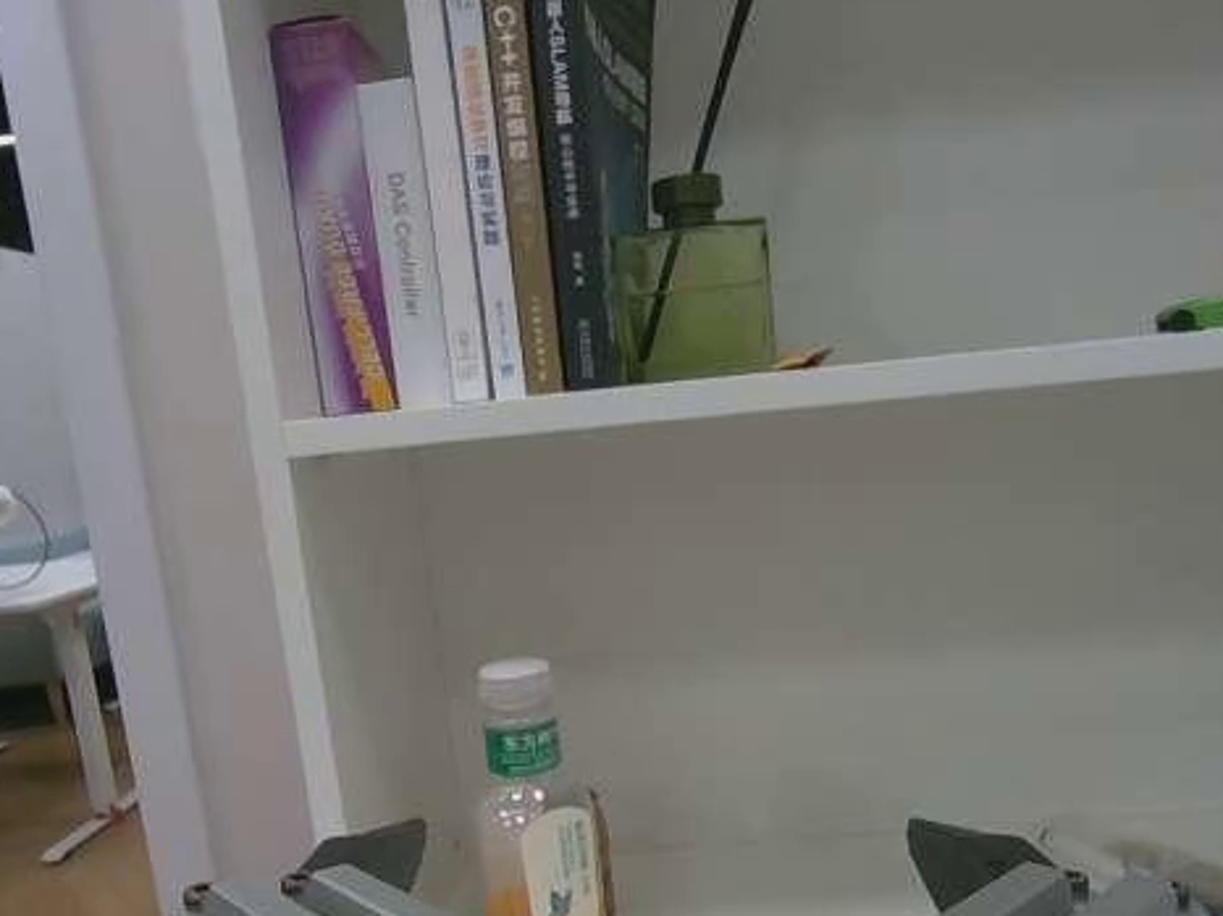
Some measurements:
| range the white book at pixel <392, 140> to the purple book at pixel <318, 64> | 5.4 cm. |
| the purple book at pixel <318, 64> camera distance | 53.3 cm. |
